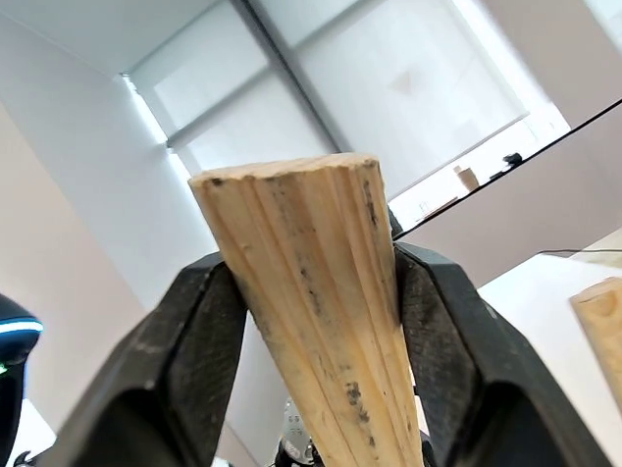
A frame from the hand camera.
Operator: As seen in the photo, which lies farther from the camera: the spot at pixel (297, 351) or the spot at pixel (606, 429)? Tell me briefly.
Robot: That's the spot at pixel (606, 429).
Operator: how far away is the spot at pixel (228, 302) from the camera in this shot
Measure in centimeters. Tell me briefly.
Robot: Looks like 7.5 centimeters.
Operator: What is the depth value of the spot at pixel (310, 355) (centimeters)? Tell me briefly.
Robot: Depth: 8.2 centimeters.
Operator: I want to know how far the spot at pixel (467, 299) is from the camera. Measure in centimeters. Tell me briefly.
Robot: The spot at pixel (467, 299) sits about 6.0 centimeters away.
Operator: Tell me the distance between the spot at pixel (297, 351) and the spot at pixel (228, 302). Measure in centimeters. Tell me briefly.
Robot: Looks like 2.4 centimeters.
